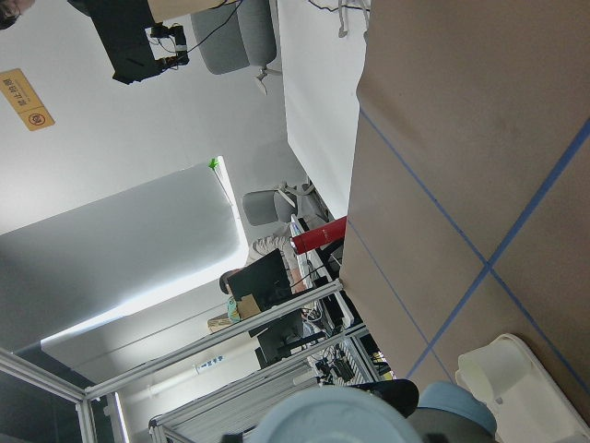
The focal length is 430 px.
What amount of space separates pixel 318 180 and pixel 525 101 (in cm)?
121.0

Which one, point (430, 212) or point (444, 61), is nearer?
point (444, 61)

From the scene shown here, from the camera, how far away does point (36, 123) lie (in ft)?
8.584

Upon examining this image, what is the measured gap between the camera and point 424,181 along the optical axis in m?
0.737

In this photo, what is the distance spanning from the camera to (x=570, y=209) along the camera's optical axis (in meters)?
0.472

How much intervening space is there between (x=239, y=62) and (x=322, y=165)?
1.251 meters

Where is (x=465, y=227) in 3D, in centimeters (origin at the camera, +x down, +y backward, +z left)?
(1.2, -67.7, -26.8)

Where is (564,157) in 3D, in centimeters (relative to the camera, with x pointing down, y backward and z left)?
(-6.7, -45.4, -28.7)

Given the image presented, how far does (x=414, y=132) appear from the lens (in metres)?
0.710

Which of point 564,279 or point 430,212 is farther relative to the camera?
point 430,212

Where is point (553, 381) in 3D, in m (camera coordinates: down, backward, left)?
(0.232, -0.609, -0.369)

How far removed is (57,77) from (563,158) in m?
2.736

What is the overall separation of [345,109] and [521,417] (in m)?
0.834

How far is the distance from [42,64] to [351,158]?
6.783 ft

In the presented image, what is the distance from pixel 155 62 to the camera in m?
1.268

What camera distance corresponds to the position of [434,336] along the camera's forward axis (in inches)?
37.29

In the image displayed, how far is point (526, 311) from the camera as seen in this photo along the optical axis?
61.3 centimetres

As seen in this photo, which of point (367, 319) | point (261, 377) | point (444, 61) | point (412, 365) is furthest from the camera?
point (261, 377)

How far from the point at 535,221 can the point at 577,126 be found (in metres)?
0.141

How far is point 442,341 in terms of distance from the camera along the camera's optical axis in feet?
3.024

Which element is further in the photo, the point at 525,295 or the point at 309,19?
the point at 309,19

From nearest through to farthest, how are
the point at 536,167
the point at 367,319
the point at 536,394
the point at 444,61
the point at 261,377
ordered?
the point at 536,167 → the point at 444,61 → the point at 536,394 → the point at 367,319 → the point at 261,377

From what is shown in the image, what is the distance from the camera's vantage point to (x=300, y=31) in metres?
1.288
